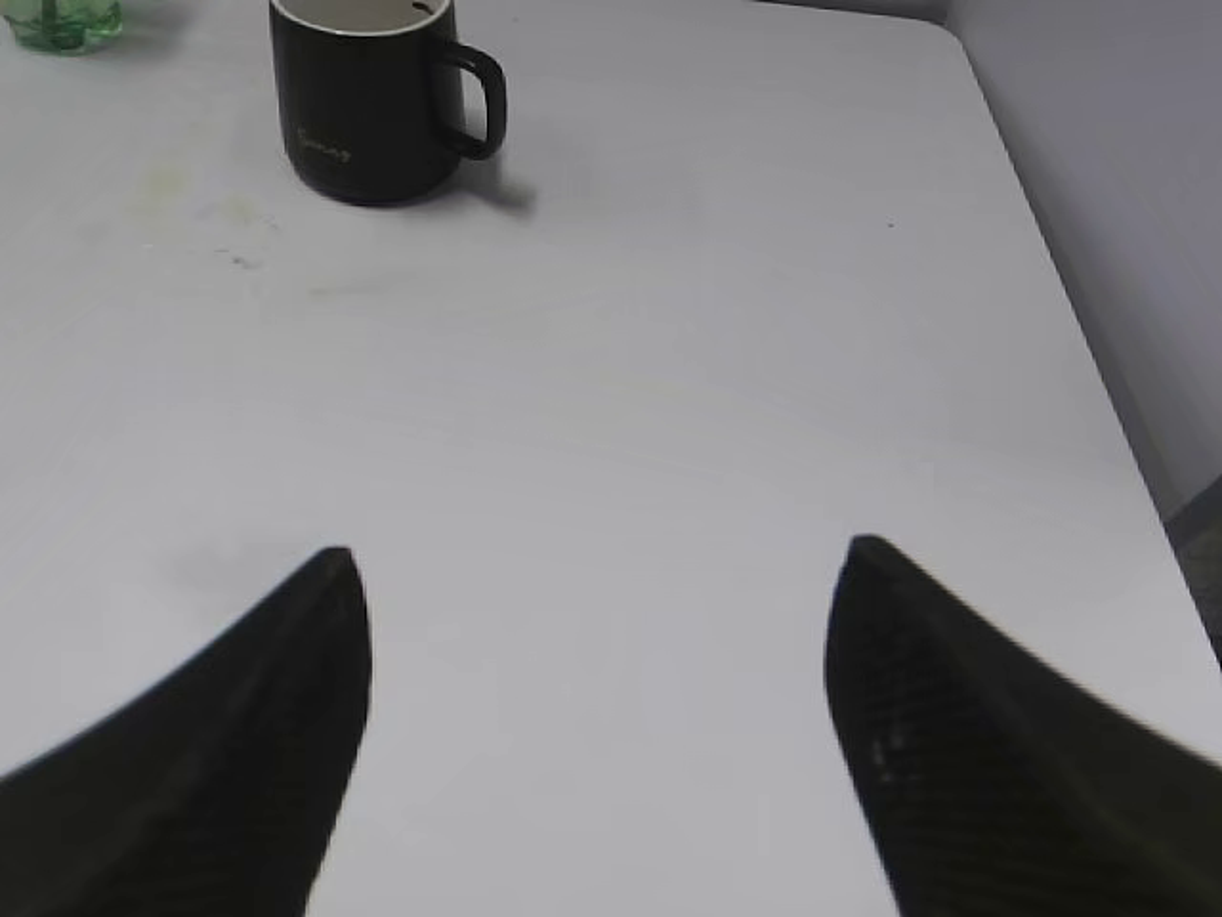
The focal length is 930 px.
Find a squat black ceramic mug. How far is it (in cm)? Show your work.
Location: (367, 67)
Endpoints: (279, 102), (505, 102)
Apparent size = 505 - 279 = 226 px
True size ≈ 10.3 cm
Distance = focal length · true size / apparent size = 930 · 10.3 / 226 = 42.4 cm
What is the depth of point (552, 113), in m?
0.521
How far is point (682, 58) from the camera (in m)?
0.570
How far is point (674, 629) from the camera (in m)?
0.343
